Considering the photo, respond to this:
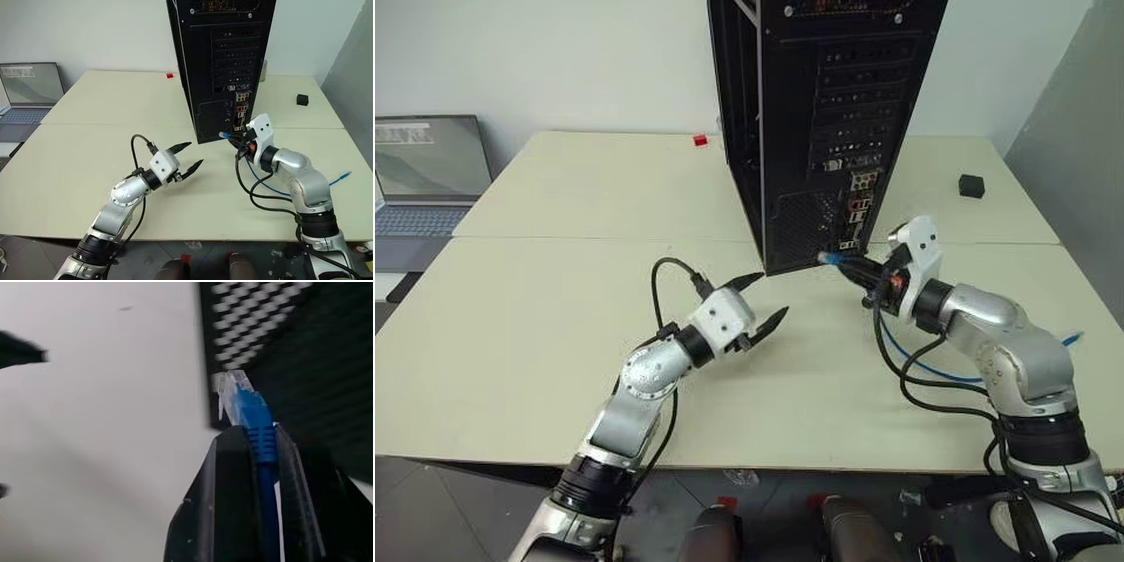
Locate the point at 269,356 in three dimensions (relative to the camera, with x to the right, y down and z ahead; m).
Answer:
(0.045, -0.036, 0.212)

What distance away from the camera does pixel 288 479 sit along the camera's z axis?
0.07 m

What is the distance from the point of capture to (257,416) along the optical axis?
0.10m

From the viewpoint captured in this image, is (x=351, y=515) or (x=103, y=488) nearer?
(x=351, y=515)

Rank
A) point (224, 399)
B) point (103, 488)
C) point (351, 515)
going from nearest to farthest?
point (351, 515) → point (224, 399) → point (103, 488)

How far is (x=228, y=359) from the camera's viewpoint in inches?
9.08

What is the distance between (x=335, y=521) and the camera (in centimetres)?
6.2

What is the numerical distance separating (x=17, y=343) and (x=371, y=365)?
0.16 metres

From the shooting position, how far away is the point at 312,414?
0.22 m

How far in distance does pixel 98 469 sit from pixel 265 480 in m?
0.19

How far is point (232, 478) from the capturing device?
70 mm

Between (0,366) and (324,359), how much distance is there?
0.513 feet

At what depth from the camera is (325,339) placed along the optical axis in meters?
0.19

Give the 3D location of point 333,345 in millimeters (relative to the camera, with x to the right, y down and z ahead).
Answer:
(72, -37, 186)

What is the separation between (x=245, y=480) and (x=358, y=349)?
0.14 m

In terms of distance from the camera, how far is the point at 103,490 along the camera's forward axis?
0.25m

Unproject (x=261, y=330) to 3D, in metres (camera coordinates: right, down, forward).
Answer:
(0.040, -0.048, 0.204)

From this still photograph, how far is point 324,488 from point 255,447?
2.7 centimetres

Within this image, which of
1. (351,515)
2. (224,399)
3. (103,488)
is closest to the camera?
(351,515)

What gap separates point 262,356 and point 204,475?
0.501 ft

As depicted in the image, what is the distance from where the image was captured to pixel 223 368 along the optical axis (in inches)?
9.36
